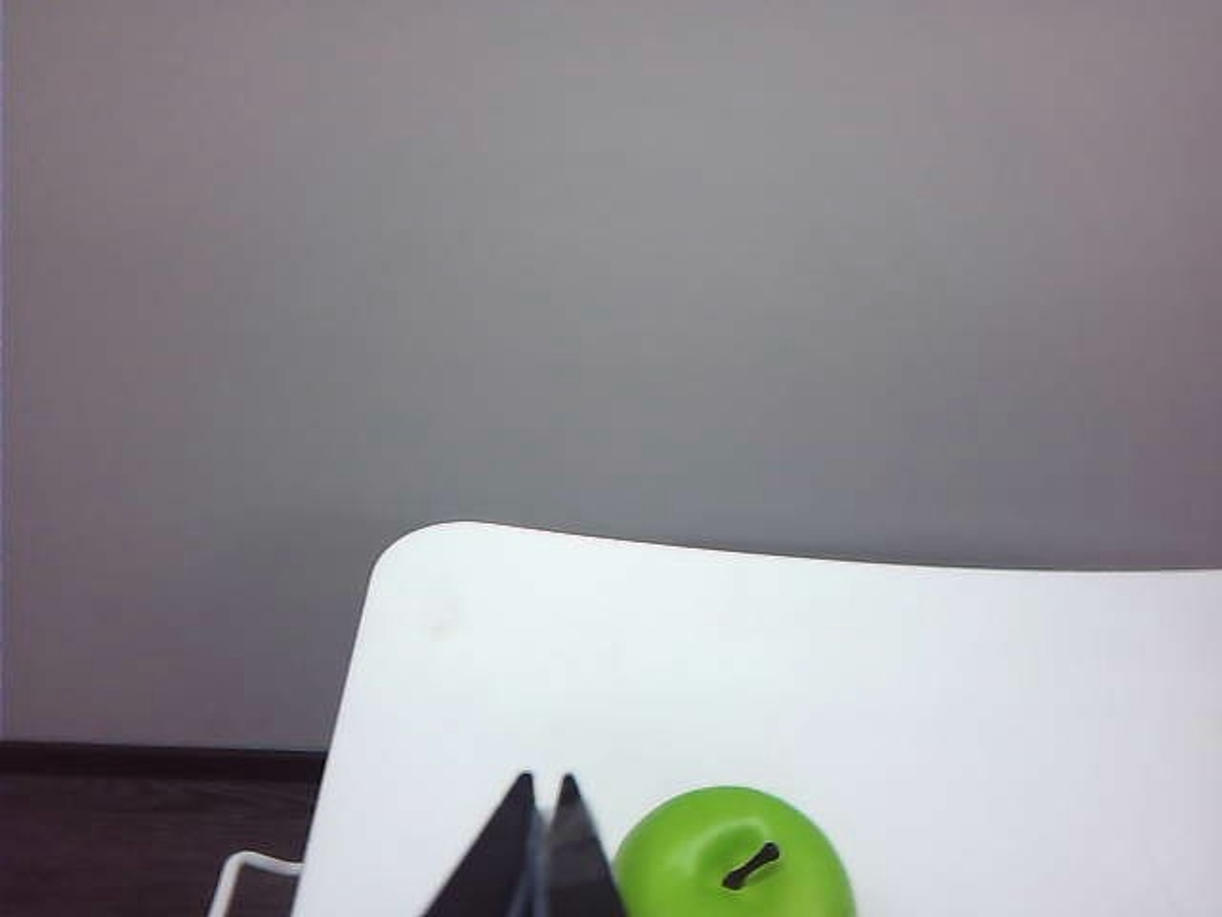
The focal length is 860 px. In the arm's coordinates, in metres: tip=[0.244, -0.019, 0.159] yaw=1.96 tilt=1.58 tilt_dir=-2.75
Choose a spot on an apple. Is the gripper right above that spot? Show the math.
Apple: at (736, 862)
Going straight down, the gripper lands: below the image
Gap right in the image ≈ 0.055 m
Gap up in the image ≈ 0.113 m
Image right, in the arm's axes = (cos(yaw), sin(yaw)) = (cos(1.96), sin(1.96)) = (-0.379, 0.925)
Image up, in the arm's axes = (-sin(yaw), cos(yaw)) = (-0.925, -0.379)
Move = gap right × image right + gap up × image up = 0.055 × (-0.379, 0.925) + 0.113 × (-0.925, -0.379) = (-0.125, 0.008) m
Goal = tip + move = (0.244, -0.019) + (-0.125, 0.008) = (0.119, -0.011) m
Distance to move = √((-0.125)² + 0.008²) = 0.125 m
Lined up (within 0.02 m)? 0.125 ≥ 0.02, so no
